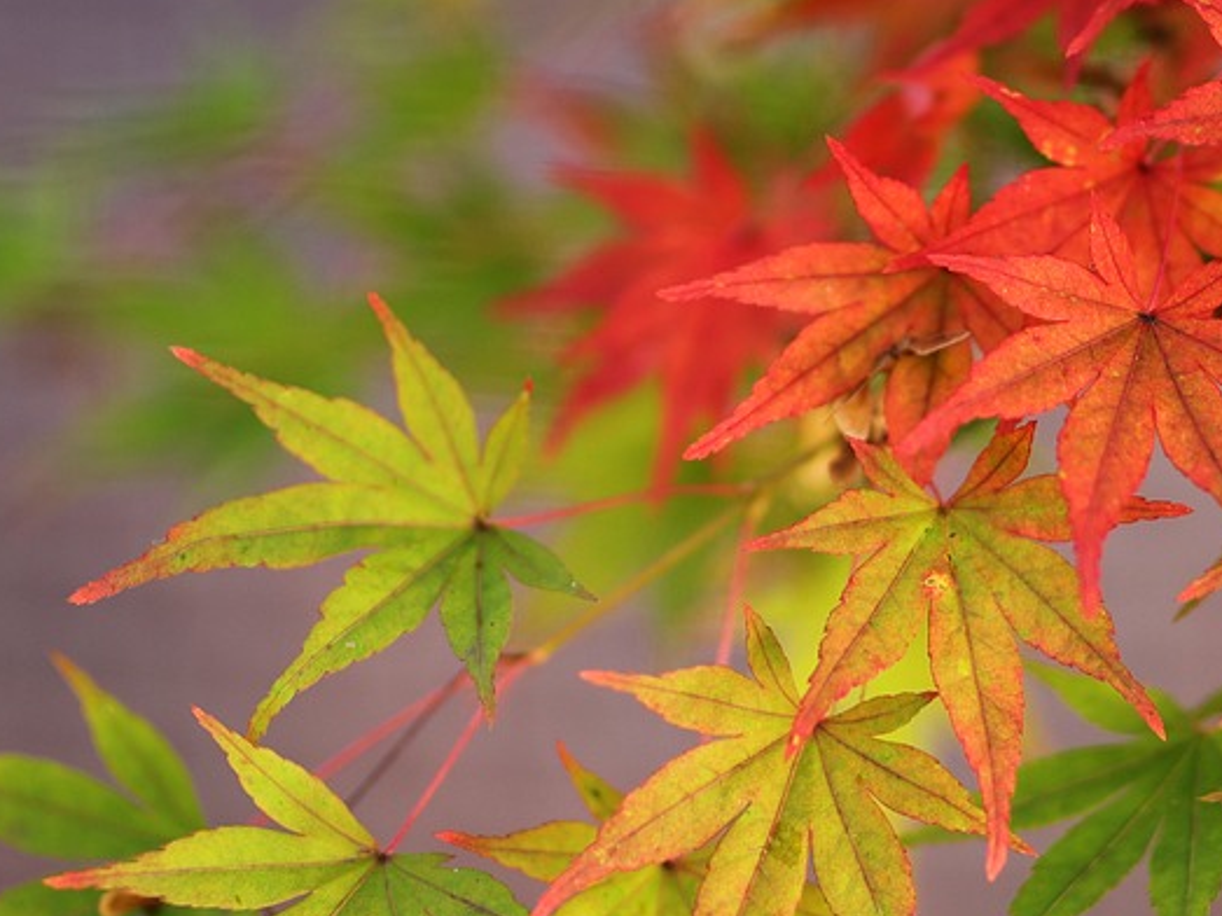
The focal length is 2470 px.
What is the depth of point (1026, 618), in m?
0.251
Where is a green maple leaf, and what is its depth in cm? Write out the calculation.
Pixel: (375, 512)
Endpoints: (75, 597), (559, 554)
Span in the image = √((559 - 75)² + (597 - 554)²) = 486 px
Actual span ≈ 5.3 cm
Depth = focal length × actual span / span in the image = 2470 × 5.3 / 486 = 26.9 cm
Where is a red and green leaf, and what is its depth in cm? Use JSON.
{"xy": [774, 830], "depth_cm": 25.2}
